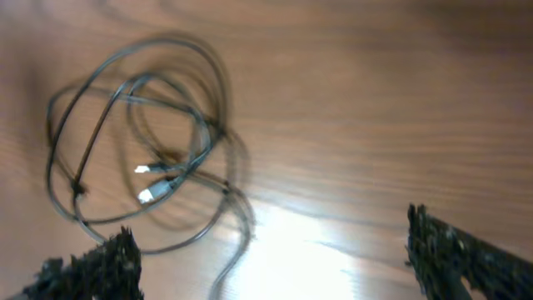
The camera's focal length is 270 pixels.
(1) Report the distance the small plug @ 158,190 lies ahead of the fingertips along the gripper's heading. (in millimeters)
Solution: approximately 181 mm
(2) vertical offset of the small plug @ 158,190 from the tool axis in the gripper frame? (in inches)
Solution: down: 3.8 in
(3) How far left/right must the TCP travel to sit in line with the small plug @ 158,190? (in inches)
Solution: left: 4.7 in
